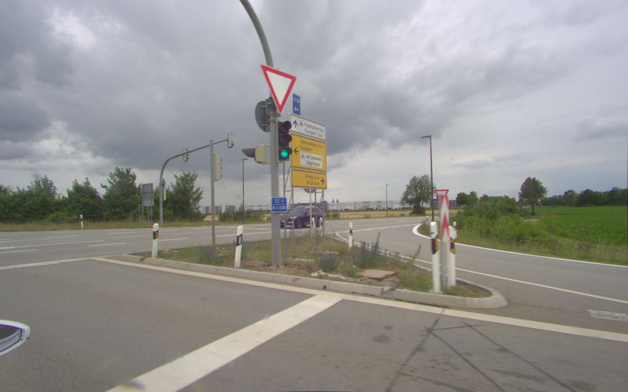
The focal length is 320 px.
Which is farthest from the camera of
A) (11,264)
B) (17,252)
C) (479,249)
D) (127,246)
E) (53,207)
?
(53,207)

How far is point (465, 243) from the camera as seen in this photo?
16.1 metres

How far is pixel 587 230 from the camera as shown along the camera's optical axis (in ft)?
103

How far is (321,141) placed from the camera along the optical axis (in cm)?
1170

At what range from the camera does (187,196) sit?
1508 inches

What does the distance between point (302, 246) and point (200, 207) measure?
2972 centimetres

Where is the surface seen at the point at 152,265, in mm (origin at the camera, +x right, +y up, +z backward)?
(-4224, -1600, -8368)

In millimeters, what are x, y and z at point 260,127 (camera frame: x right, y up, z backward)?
(-1333, 1765, -7885)

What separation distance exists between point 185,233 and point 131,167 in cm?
2562

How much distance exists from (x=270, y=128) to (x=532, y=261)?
8860mm

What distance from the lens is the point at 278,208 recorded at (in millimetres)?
7741

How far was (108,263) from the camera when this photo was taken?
8.81 m

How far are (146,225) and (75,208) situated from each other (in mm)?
16145

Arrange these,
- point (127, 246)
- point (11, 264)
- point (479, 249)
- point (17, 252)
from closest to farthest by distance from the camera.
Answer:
point (11, 264)
point (17, 252)
point (127, 246)
point (479, 249)

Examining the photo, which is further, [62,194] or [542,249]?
[62,194]

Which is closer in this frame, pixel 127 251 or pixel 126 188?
pixel 127 251

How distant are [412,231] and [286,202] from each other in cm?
1850

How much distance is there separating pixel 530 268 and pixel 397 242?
25.4 ft

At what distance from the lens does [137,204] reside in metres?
37.2

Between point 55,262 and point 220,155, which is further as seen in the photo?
point 220,155

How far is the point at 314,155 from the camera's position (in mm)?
11246

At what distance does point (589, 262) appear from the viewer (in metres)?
10.4

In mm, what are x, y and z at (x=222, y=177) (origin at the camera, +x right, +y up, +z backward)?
(-3451, 867, -12054)
